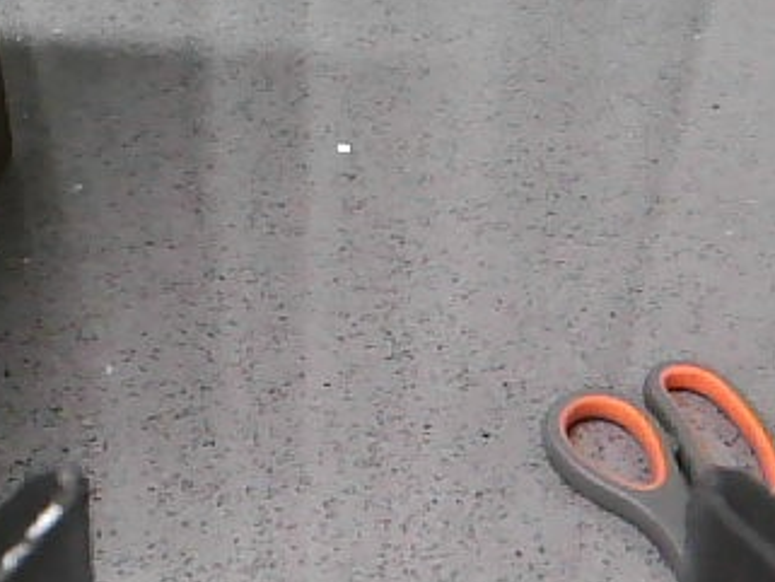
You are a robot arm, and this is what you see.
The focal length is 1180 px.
- the scissors at (x=660, y=443) lateral position vs fingertips: Right: 0.090 metres.
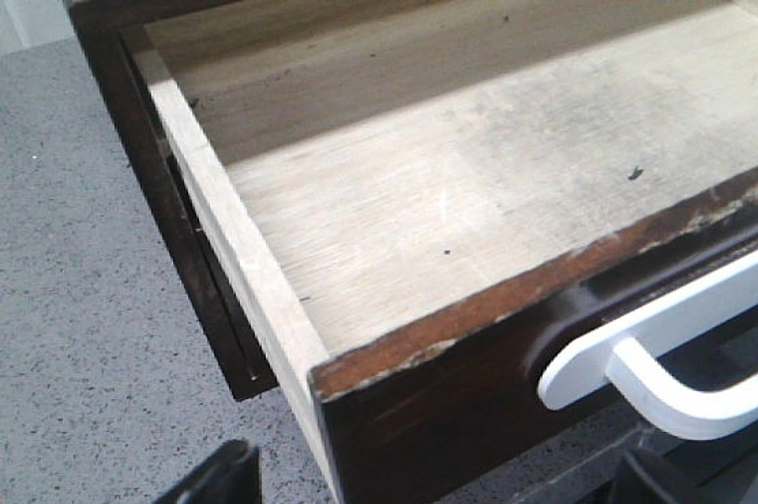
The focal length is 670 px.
- the drawer at (x=450, y=410) lateral position vs fingertips: Right: 0.004 metres.
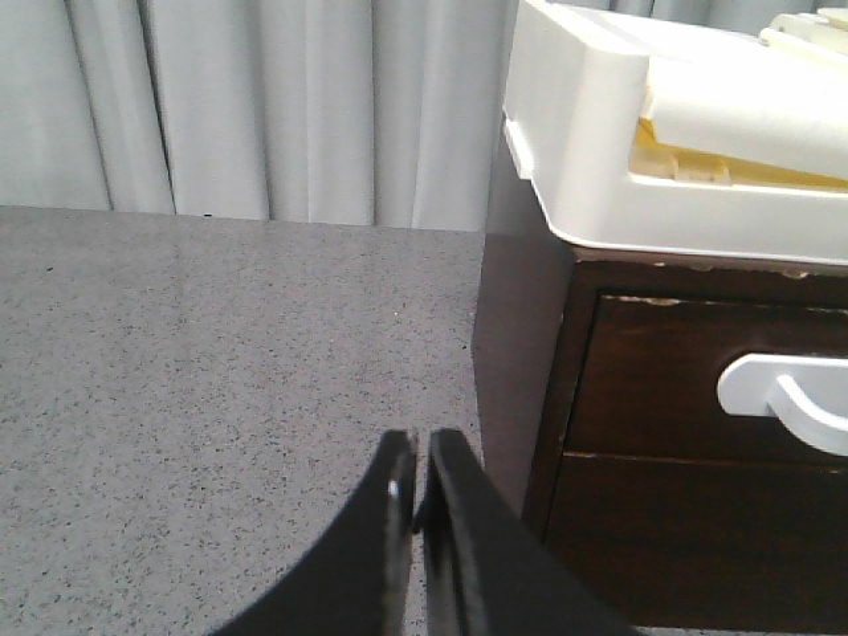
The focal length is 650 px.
- the white tray at (x=624, y=160) lateral position vs fingertips: Right: 0.077 metres.
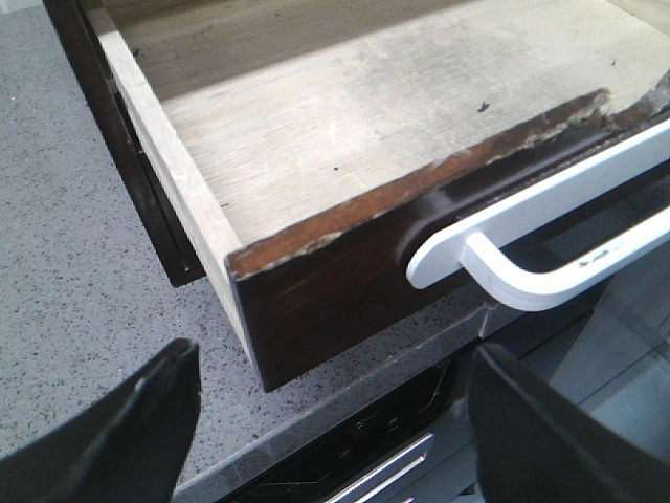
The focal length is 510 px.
- the pulled-out drawer at (x=345, y=284) lateral position vs fingertips: Right: 0.004 metres.
